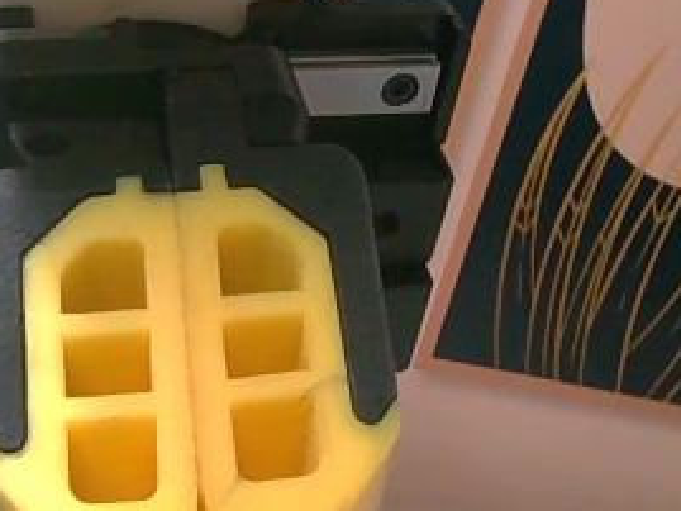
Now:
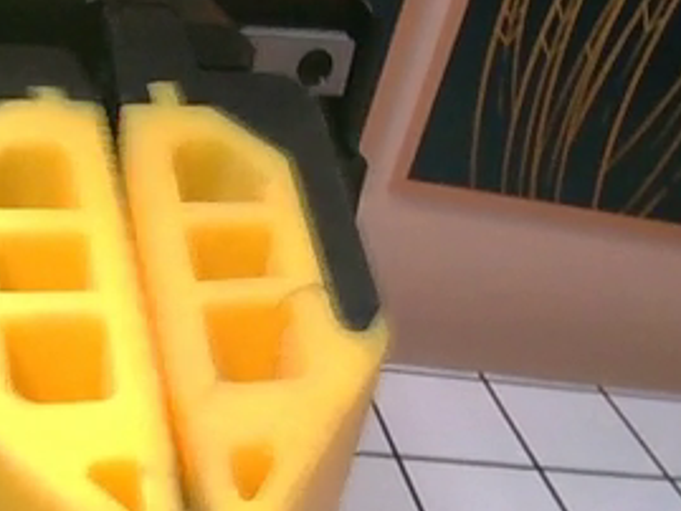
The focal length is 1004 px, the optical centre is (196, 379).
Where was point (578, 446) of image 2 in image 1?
out of view
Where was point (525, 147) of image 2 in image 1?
[546, 331]
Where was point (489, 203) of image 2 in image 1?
[514, 383]
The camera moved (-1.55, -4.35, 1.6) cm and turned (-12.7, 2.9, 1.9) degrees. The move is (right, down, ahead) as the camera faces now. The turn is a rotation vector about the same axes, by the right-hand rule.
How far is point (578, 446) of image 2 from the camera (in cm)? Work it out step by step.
Match in image 1: out of view, so can't triangulate
Depth ≈ 68.3 cm
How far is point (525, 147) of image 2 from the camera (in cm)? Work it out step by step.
Match in image 1: (546, 331)
Lens distortion: small
With the camera's turn undone = (546, 331) rotated by (12.7, -2.9, -1.9) degrees = (496, 93)
Parallax in y = 93 - 147 = -54 px
Pixels from centre = 93 - 379 = -286 px
Depth = (focal length · move down - pixels from centre · move ahead) / parallax = (1004 · (-4.35) - (-286) · 1.6) / (-54) = (-4367.4 - (-457.6)) / (-54) = -3909.8 / (-54) = 72.4 cm
